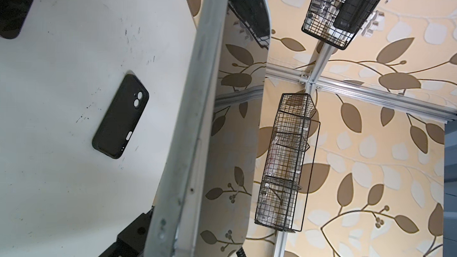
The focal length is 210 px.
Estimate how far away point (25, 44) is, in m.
0.24
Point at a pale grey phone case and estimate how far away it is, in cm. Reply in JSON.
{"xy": [185, 141], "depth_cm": 7.5}
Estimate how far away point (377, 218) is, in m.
0.70
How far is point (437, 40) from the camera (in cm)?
53.3
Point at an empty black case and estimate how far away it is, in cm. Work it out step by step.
Pixel: (121, 114)
Opposite edges: (104, 153), (140, 81)
Size in pixels = √((140 - 104)² + (153 - 81)²) = 80 px
Physical size ≈ 15.3 cm
Depth = focal length × physical size / size in pixels = 210 × 15.3 / 80 = 40.2 cm
